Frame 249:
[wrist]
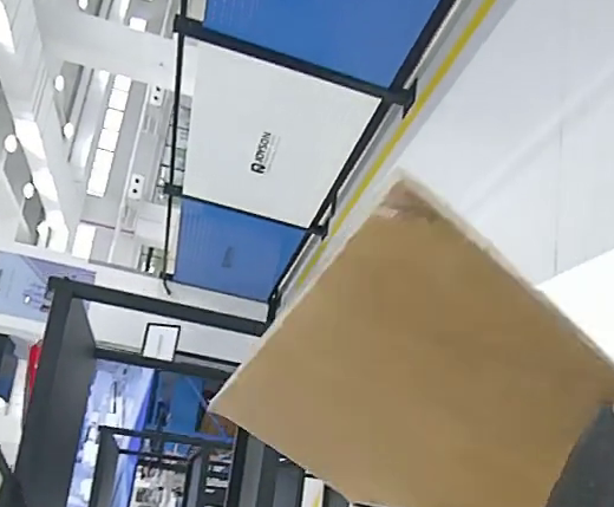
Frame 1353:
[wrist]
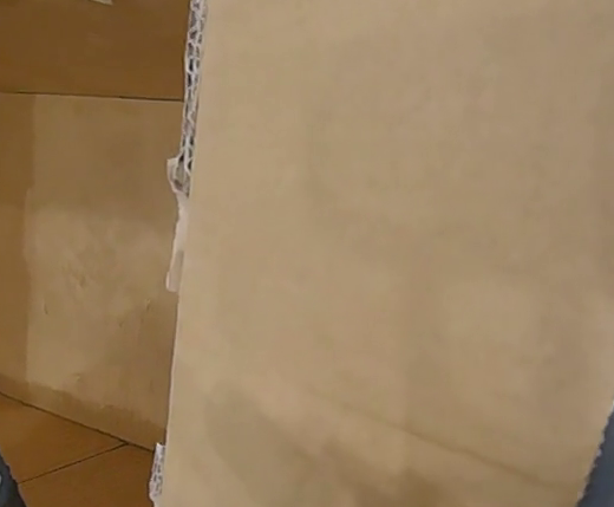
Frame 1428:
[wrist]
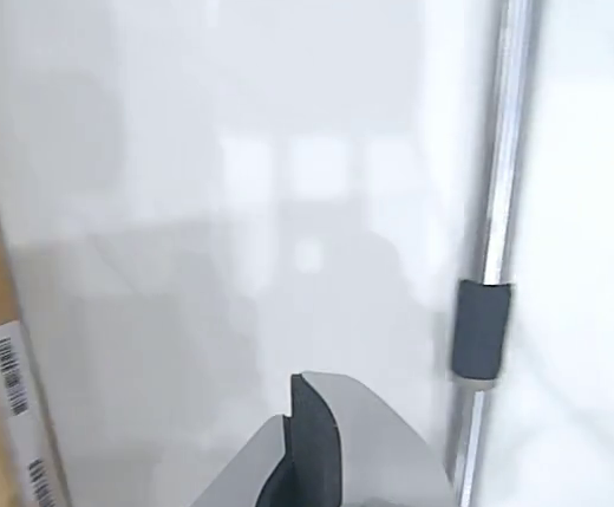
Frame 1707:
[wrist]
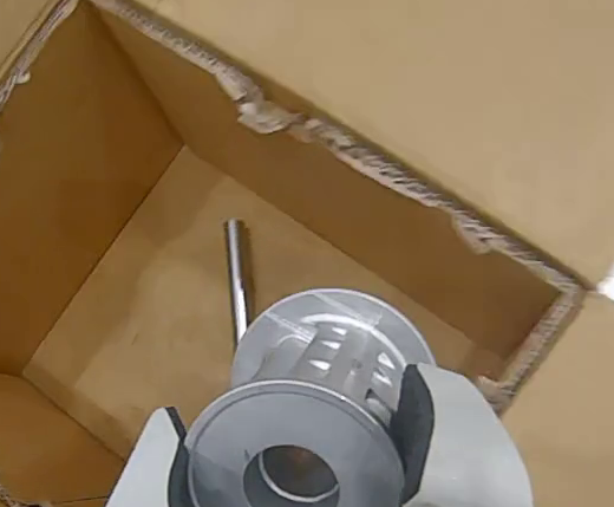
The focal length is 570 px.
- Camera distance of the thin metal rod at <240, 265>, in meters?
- 0.4m.
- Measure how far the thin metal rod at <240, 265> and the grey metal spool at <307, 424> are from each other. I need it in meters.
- 0.3m.
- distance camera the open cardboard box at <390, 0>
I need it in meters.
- 0.3m.
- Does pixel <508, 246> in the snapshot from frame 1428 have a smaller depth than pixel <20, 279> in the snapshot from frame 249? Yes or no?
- Yes.
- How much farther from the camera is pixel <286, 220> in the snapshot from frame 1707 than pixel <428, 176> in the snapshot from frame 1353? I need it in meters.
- 0.3m.
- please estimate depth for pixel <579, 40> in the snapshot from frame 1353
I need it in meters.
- 0.1m.
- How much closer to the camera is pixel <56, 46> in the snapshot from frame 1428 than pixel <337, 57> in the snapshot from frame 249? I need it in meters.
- 2.8m.
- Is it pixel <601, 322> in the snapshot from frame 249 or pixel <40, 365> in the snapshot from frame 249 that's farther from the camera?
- Pixel <40, 365> in the snapshot from frame 249.
